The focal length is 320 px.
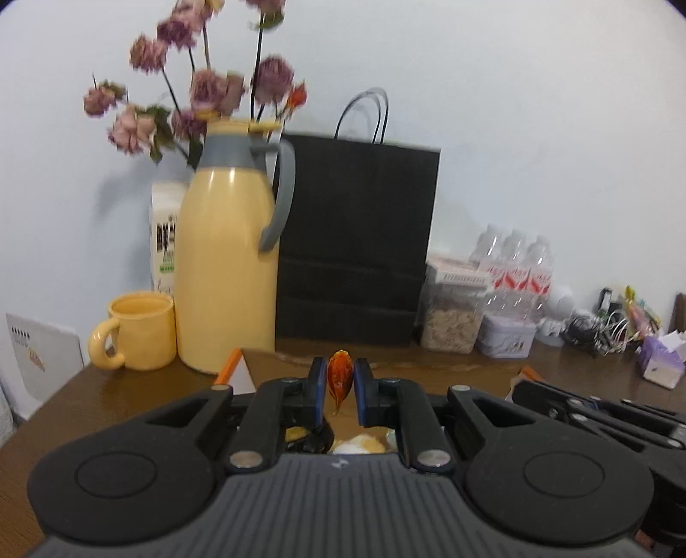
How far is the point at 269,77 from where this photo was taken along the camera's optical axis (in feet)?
1.15

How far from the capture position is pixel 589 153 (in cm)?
53.9

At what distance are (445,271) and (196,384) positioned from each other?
37.0 centimetres

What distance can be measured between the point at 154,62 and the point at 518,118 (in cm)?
68.4

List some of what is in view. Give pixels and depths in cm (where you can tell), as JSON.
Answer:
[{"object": "orange wrapper", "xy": [340, 374]}, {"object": "table", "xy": [472, 369], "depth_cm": 32.6}, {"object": "black paper bag", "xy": [358, 241], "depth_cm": 49.0}]

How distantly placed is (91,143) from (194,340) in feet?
1.93

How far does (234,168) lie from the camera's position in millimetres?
338

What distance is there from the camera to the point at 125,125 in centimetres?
31.3

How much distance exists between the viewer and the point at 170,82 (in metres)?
0.50

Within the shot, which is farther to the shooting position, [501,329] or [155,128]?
[501,329]

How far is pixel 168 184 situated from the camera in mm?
422

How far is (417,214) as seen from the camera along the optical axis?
472 millimetres

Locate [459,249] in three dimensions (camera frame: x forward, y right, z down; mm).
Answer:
(606, 237, -74)

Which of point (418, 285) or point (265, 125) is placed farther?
point (418, 285)

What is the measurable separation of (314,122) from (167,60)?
370 millimetres

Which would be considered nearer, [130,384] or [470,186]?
[130,384]

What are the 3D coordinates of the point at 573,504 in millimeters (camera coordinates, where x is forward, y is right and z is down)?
(36, 42, 40)

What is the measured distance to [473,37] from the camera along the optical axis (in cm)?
47.7
